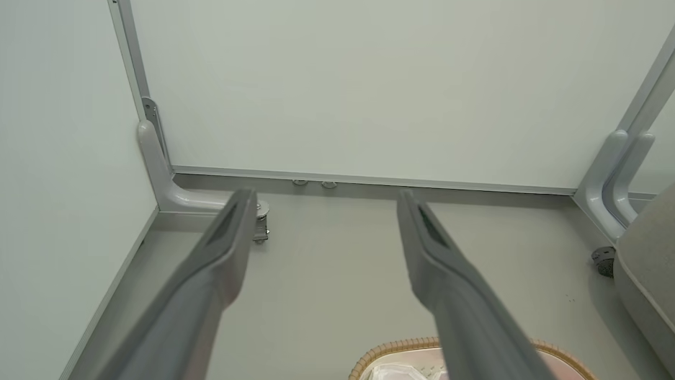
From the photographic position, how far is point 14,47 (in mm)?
304

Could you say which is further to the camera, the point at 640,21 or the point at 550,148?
the point at 550,148

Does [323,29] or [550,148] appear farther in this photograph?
[550,148]

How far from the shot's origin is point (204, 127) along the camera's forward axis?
0.700 metres

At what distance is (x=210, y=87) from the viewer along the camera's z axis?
64.8 cm

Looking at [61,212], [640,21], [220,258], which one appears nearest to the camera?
[220,258]

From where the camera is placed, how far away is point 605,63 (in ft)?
2.156

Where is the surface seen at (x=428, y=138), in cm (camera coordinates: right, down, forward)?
(18.9, -10.8, 73.9)

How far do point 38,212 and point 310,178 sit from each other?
51.1 centimetres

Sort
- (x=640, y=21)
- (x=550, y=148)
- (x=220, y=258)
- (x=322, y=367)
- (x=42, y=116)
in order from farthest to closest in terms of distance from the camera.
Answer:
(x=550, y=148)
(x=640, y=21)
(x=322, y=367)
(x=42, y=116)
(x=220, y=258)

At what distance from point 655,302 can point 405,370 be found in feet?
1.382

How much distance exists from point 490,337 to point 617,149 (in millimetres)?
901

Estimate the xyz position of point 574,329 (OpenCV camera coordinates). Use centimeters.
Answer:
(41.6, 24.4, 63.4)

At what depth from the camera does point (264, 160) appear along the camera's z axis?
0.756m

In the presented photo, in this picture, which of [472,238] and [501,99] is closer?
[501,99]

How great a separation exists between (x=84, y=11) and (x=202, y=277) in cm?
48.8

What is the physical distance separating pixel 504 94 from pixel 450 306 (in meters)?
0.713

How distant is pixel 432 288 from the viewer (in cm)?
8.2

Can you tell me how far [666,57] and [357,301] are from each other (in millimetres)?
732

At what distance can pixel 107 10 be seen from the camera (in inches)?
17.56

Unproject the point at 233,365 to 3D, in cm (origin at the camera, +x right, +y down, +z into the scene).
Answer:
(-15.6, 26.5, 52.6)

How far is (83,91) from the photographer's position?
16.25 inches

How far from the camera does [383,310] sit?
2.050 feet
